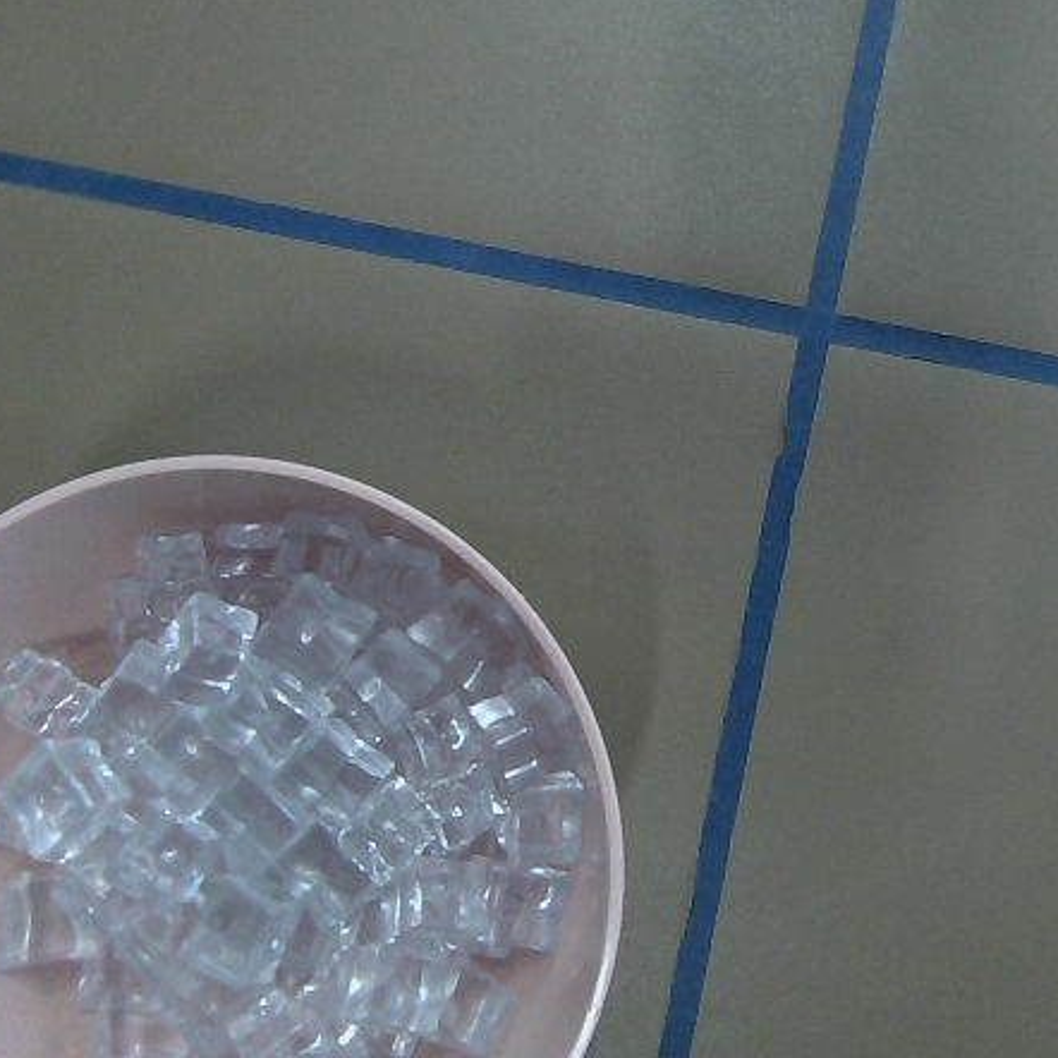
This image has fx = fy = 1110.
Q1. depth of the ice @ x=44, y=700
In centimeters, please. Tell me briefly.
A1. The depth is 31.4 centimetres.

Q2. How wide is the ice @ x=44, y=700 from the gripper's point of view? In centimeters, please. Tell me briefly.
A2. That'd be about 2.7 centimetres.

